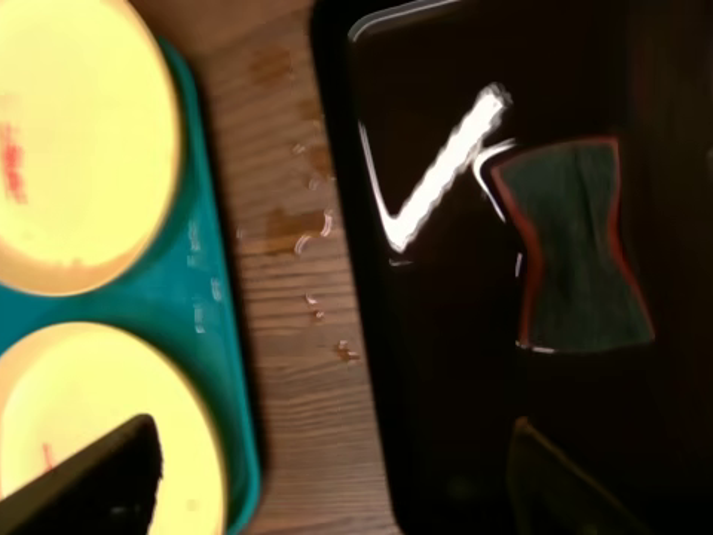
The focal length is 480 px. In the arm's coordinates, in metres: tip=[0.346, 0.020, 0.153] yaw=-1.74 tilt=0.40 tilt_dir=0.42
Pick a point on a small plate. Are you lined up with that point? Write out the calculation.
Small plate: pixel (80, 378)
Where the gripper would land: (405, 303)
Error right in the picture ≈ -0.200 m
Error up in the picture ≈ -0.055 m
Picture right, in the arm's axes = (cos(yaw), sin(yaw)) = (cos(-1.74), sin(-1.74)) = (-0.168, -0.986)
Picture up, in the arm's axes = (-sin(yaw), cos(yaw)) = (0.986, -0.168)
Move = error right * picture right + error up * picture up = -0.200 * (-0.168, -0.986) + (-0.055) * (0.986, -0.168) = (-0.021, 0.206) m
Target = tip + move = (0.346, 0.020) + (-0.021, 0.206) = (0.325, 0.226) m
Distance to move = sqrt((-0.021)^2 + 0.206^2) = 0.207 m
Lined up (within 0.02 m)? 0.207 >= 0.02, so no
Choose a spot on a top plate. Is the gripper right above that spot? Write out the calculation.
Top plate: pixel (37, 110)
Where the gripper would land: (405, 303)
Error right in the picture ≈ -0.220 m
Error up in the picture ≈ 0.108 m
Picture right, in the arm's axes = (cos(yaw), sin(yaw)) = (cos(-1.74), sin(-1.74)) = (-0.168, -0.986)
Picture up, in the arm's axes = (-sin(yaw), cos(yaw)) = (0.986, -0.168)
Move = error right * picture right + error up * picture up = -0.220 * (-0.168, -0.986) + 0.108 * (0.986, -0.168) = (0.143, 0.199) m
Target = tip + move = (0.346, 0.020) + (0.143, 0.199) = (0.489, 0.219) m
Distance to move = sqrt(0.143^2 + 0.199^2) = 0.245 m
Lined up (within 0.02 m)? 0.245 >= 0.02, so no
